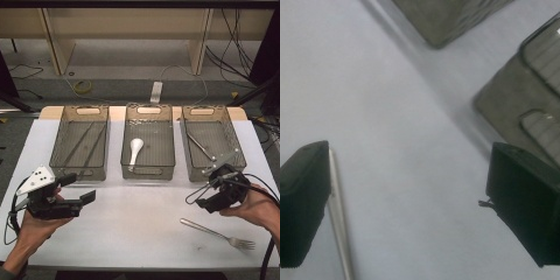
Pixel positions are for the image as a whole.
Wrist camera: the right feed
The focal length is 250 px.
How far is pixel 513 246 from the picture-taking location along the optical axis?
0.206 m

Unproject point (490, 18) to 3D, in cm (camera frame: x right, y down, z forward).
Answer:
(6.4, -11.3, 24.5)

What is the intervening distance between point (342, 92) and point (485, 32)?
142mm

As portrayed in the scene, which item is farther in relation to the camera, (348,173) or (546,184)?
(348,173)

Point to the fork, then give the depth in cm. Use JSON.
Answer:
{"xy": [338, 222], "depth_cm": 18.3}

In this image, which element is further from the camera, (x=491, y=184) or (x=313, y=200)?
(x=491, y=184)

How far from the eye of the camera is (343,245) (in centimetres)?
18.2

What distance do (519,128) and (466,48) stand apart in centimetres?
8.9

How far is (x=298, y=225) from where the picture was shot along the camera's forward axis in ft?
0.212

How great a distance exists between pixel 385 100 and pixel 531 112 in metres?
0.107

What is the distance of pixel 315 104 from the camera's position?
19.9cm

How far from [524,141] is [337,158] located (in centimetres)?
14.2

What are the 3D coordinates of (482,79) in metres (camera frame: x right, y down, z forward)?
(0.053, -0.052, 0.230)

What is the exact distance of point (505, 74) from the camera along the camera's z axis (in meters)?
0.170

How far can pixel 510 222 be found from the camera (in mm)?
89

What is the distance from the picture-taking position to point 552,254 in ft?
0.244

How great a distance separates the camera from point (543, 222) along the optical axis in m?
0.075

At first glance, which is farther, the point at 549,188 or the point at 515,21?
the point at 515,21
